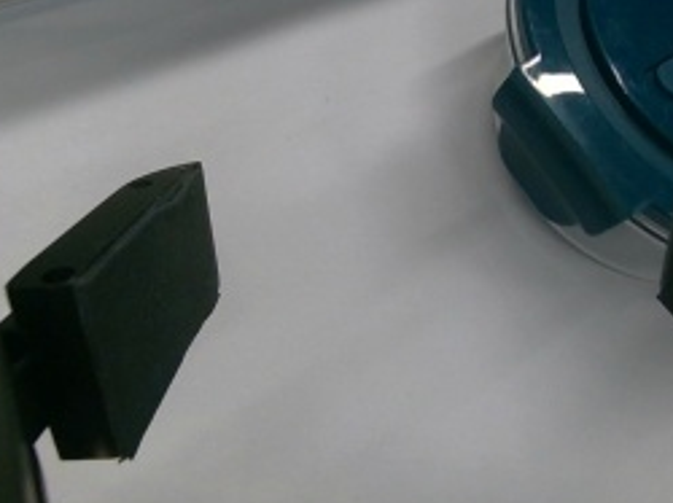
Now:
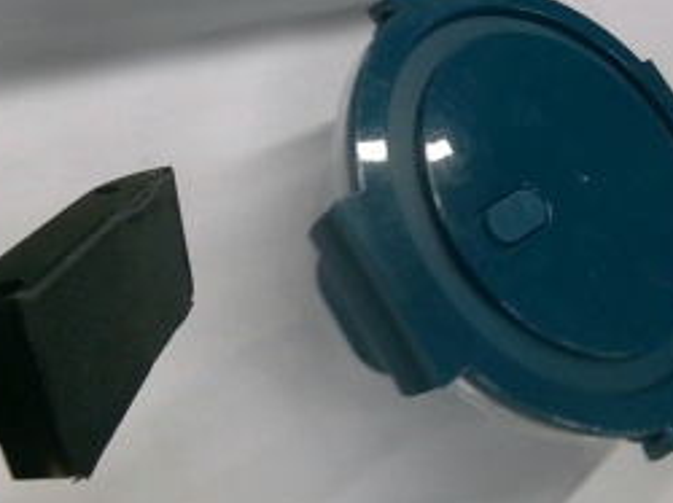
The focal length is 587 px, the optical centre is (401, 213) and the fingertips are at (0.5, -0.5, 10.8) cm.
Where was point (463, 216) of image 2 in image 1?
[634, 75]
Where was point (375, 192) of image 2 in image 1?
[549, 56]
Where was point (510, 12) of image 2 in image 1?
out of view
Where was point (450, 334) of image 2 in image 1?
[632, 172]
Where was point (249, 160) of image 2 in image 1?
[424, 74]
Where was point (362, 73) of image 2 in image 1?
out of view
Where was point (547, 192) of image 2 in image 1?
out of view
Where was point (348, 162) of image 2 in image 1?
[522, 35]
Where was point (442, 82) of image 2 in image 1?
out of view
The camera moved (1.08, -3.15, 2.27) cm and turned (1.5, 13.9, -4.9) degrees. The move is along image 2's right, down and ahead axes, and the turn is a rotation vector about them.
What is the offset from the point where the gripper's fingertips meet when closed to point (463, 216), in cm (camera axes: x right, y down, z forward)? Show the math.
Match in image 1: (634, 75)
Lens distortion: small
Without the rotation = (634, 75) rotated by (-1.5, -13.9, 4.9) degrees = (490, 113)
Disparity in y = 113 - 216 = -103 px
Pixels from centre = 113 - 213 = -100 px
Depth = (focal length * move down - pixels from centre * move ahead) / disparity = (587 * (-3.15) - (-100) * 2.27) / (-103) = (-1849.05 - (-227)) / (-103) = -1622.05 / (-103) = 15.7 cm
Right of the camera = (x - centre x) * depth / focal length = (463 - 401) * 15.7 / 587 = 1.7 cm
Down from the camera = (y - centre y) * depth / focal length = (216 - 213) * 15.7 / 587 = 0.1 cm
From the fingertips = (right, down, depth) - fingertips = (1.7, 0.1, 15.7) - (0.5, -0.5, 10.8) = (1.2, 0.6, 4.9) cm
Is that point where the fingertips would close? no
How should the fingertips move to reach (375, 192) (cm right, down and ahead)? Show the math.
Match in image 1: (549, 56)
Lens distortion: small
Without the rotation = (549, 56) rotated by (-1.5, -13.9, 4.9) degrees = (415, 84)
Disparity in y = 84 - 192 = -108 px
Pixels from centre = 84 - 213 = -129 px
Depth = (focal length * move down - pixels from centre * move ahead) / disparity = (587 * (-3.15) - (-129) * 2.27) / (-108) = (-1849.05 - (-292.83)) / (-108) = -1556.22 / (-108) = 14.4 cm
Right of the camera = (x - centre x) * depth / focal length = (375 - 401) * 14.4 / 587 = -0.6 cm
Down from the camera = (y - centre y) * depth / focal length = (192 - 213) * 14.4 / 587 = -0.5 cm
From the fingertips = (right, down, depth) - fingertips = (-0.6, -0.5, 14.4) - (0.5, -0.5, 10.8) = (-1.1, 0.0, 3.6) cm
Is that point where the fingertips would close? no
